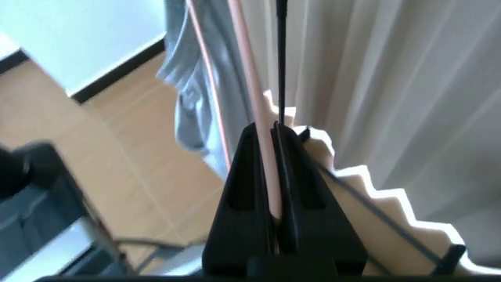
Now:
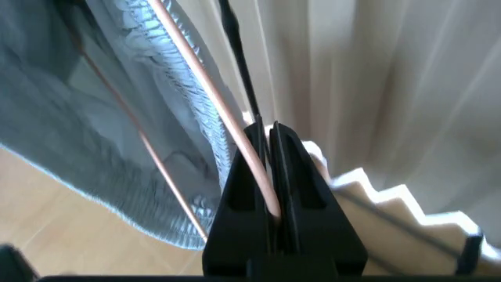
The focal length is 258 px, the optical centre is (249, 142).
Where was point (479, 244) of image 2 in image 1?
[460, 255]
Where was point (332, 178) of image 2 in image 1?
[335, 169]
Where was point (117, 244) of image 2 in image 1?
[121, 190]
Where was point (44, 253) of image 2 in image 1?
hidden
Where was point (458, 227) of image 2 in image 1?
[444, 234]
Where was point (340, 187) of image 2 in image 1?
[341, 178]
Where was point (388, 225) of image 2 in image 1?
[379, 221]
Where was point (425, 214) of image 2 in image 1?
[416, 218]
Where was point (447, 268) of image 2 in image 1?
[425, 270]
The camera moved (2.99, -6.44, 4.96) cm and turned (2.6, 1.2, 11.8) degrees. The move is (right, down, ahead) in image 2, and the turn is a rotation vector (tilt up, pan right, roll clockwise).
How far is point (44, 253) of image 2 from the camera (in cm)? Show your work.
In image 1: hidden, so can't triangulate
Depth ~ 153.7 cm
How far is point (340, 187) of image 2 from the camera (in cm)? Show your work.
In image 1: (341, 178)
Lens distortion: small
With the camera's turn undone = (341, 178) rotated by (-2.6, -1.2, -11.8) degrees = (342, 171)
Disparity in y = 171 - 187 = -16 px
Pixels from centre = 171 - 142 = 29 px
Depth = (focal length * move down - pixels from centre * move ahead) / disparity = (258 * (-6.44) - 29 * 4.96) / (-16) = (-1661.52 - 143.84) / (-16) = -1805.36 / (-16) = 112.8 cm
